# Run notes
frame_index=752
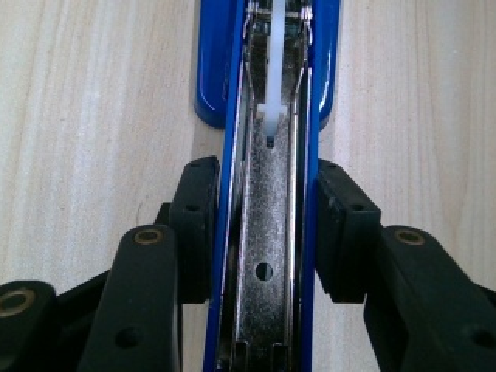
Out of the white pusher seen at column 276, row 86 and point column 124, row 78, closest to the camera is the white pusher seen at column 276, row 86.
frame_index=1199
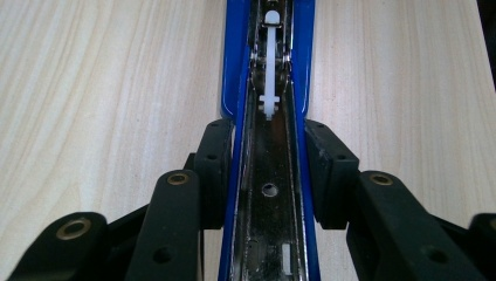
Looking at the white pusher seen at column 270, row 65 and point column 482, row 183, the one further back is point column 482, row 183.
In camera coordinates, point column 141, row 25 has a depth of 6.6 inches.
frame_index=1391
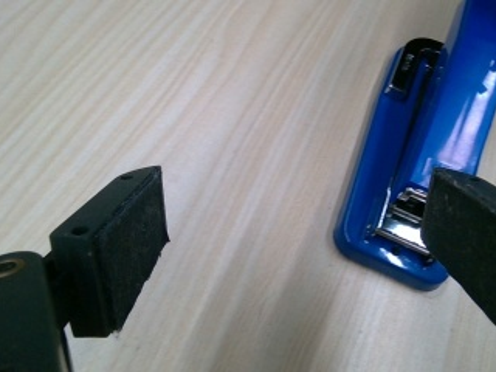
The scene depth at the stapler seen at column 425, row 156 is 4.9 inches.
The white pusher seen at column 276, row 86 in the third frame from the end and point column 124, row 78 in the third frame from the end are 2.7 inches apart.
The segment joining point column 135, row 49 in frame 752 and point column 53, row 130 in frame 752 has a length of 1.7 inches.
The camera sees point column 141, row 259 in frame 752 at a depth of 2.4 inches.
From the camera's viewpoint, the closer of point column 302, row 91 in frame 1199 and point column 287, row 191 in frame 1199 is point column 287, row 191 in frame 1199.
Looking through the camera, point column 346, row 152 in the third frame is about 6.5 inches away.
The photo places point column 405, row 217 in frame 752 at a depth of 4.8 inches.
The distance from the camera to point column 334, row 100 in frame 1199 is 6.0 inches.
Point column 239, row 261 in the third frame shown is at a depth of 5.6 inches.
